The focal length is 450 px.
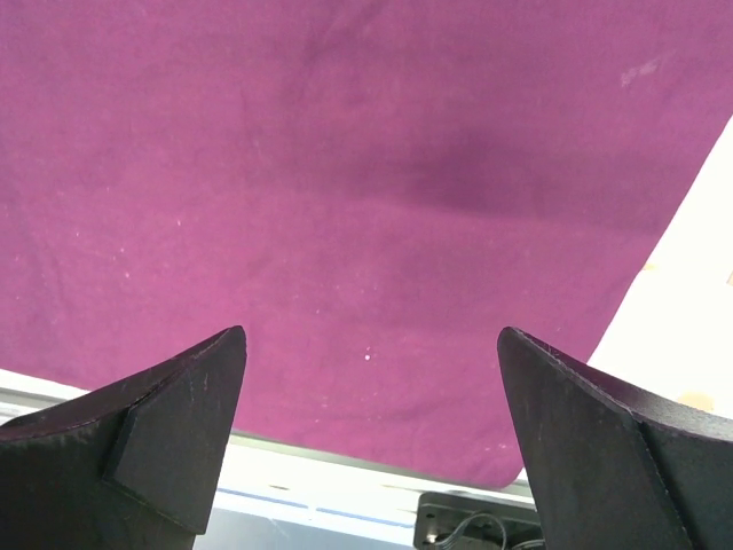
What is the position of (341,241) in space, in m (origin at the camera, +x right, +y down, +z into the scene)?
(-0.016, -0.019, 0.209)

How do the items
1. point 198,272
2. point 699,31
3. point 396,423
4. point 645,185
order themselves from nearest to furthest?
point 699,31
point 645,185
point 198,272
point 396,423

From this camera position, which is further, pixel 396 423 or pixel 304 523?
pixel 304 523

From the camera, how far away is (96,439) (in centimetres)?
6.9

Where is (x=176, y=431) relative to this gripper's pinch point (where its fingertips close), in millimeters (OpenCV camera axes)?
(-42, 15, -52)

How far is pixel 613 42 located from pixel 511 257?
0.284 ft

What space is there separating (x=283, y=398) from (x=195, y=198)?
13.4 centimetres

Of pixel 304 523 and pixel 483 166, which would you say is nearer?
pixel 483 166

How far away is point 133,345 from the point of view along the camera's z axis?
27.9 centimetres

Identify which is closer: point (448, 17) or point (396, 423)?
point (448, 17)

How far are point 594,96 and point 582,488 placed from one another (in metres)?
0.132

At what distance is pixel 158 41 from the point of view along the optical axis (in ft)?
0.575

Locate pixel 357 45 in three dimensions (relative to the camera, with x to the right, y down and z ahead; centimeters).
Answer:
(-0.7, -8.6, 16.3)

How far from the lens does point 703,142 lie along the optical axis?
15.9cm

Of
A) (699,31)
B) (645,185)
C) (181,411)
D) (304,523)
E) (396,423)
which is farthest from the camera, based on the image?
(304,523)

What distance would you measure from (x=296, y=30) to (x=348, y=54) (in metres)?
0.021

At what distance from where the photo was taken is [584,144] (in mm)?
167

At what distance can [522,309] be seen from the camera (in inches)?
8.32

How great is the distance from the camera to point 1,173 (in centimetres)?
22.6

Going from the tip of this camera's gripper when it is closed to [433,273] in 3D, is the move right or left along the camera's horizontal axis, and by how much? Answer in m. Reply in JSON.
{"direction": "right", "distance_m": 0.028}

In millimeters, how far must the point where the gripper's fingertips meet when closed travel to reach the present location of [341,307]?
83

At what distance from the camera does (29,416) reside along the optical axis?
0.245 feet

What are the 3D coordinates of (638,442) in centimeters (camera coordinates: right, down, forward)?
(4.1, 2.5, 7.0)

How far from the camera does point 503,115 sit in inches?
6.55

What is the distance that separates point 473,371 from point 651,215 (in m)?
0.112

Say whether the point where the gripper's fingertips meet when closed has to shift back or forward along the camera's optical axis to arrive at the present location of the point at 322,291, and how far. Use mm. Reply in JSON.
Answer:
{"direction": "forward", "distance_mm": 78}

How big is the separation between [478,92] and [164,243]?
0.550 feet
